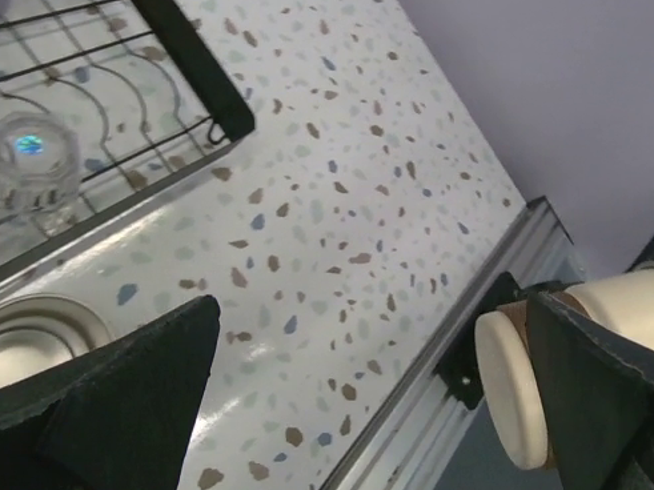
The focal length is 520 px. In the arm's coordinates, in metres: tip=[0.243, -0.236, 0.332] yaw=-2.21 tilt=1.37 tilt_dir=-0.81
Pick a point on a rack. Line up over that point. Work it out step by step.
Rack: pixel (95, 48)
Where the gripper would land: (97, 400)
Error right in the image ≈ -0.072 m
Error up in the image ≈ 0.278 m
Image right, in the arm's axes = (cos(yaw), sin(yaw)) = (cos(-2.21), sin(-2.21)) = (-0.597, -0.803)
Image up, in the arm's axes = (-sin(yaw), cos(yaw)) = (0.803, -0.597)
Move = error right × image right + error up × image up = -0.072 × (-0.597, -0.803) + 0.278 × (0.803, -0.597) = (0.266, -0.108) m
Goal = tip + move = (0.243, -0.236) + (0.266, -0.108) = (0.509, -0.344) m
Length of the move = √(0.266² + (-0.108)²) = 0.287 m
Lined up before the move (within 0.02 m)? 0.287 ≥ 0.02, so no
